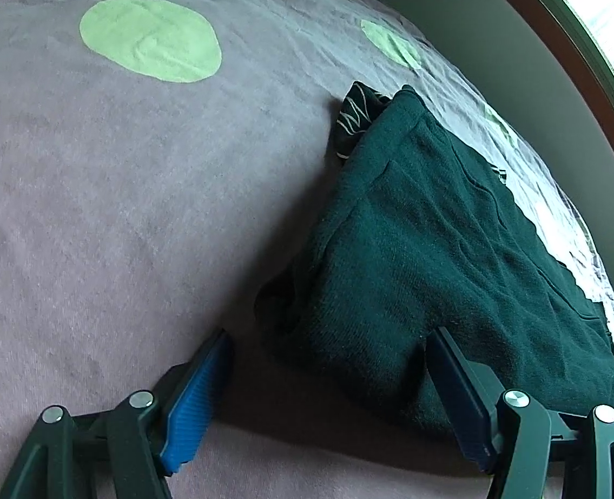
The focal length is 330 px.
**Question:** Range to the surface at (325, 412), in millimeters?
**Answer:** Approximately 114 millimeters

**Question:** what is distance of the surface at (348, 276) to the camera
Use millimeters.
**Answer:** Approximately 109 millimeters

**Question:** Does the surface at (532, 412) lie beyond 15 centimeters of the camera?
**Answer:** No

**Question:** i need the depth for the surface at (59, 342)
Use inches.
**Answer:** Approximately 3.0 inches

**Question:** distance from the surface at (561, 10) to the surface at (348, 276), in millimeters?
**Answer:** Approximately 858 millimeters

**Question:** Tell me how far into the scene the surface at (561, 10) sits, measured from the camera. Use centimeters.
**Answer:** Approximately 43.6 centimeters

